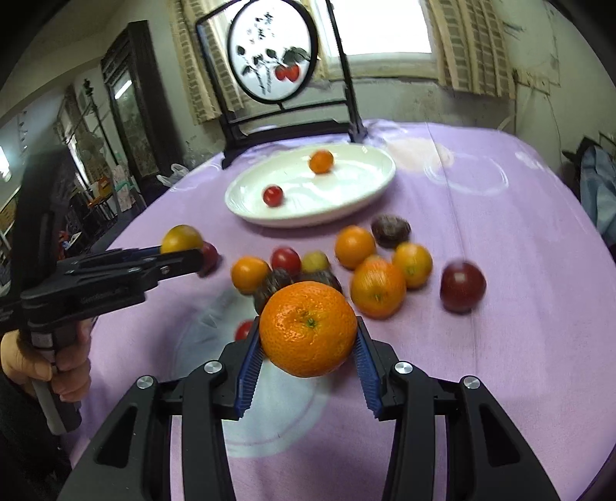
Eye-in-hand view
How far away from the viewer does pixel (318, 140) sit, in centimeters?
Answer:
52.6 centimeters
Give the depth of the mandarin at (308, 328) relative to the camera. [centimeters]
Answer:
9.3 centimeters
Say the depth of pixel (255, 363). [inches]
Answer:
3.6 inches
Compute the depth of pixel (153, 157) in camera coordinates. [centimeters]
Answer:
128.7 centimeters
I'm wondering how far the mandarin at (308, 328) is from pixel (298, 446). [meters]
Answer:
0.100 meters
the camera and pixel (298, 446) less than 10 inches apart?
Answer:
yes
